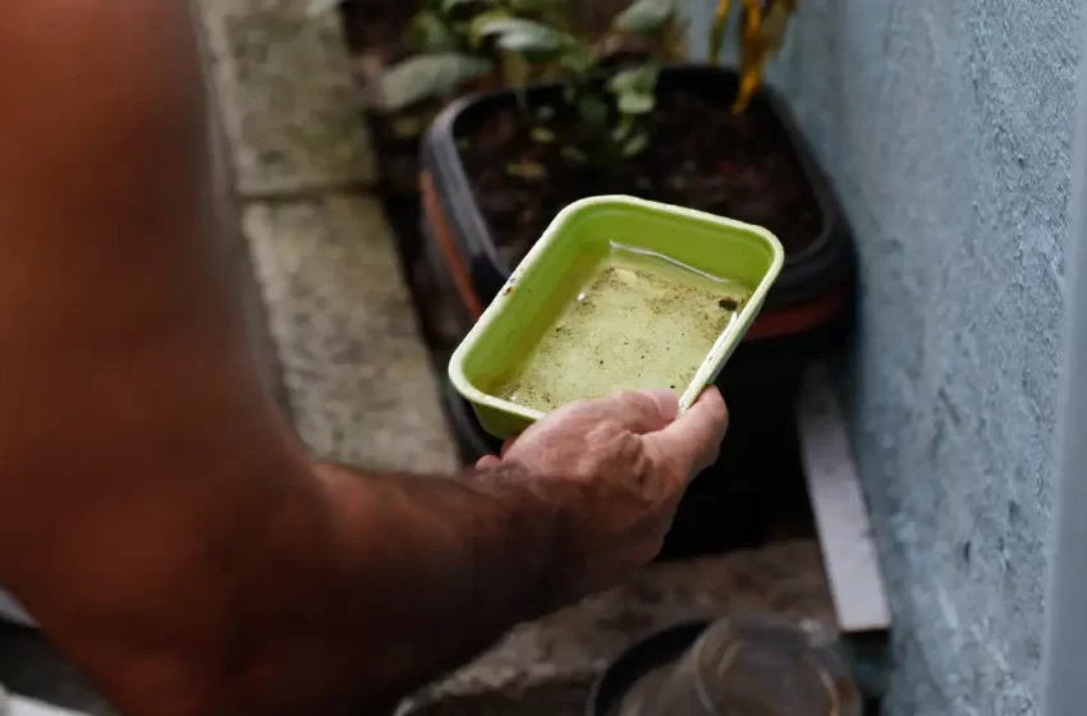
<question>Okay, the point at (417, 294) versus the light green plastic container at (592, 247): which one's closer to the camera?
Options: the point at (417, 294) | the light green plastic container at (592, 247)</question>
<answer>the light green plastic container at (592, 247)</answer>
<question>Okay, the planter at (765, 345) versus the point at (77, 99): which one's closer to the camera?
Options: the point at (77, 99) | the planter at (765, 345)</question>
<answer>the point at (77, 99)</answer>
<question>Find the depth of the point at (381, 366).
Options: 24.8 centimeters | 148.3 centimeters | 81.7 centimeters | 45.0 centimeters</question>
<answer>148.3 centimeters</answer>
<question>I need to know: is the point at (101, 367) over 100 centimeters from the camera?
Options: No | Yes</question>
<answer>No</answer>
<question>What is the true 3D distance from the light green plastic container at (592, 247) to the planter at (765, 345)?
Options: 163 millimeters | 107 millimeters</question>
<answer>163 millimeters</answer>
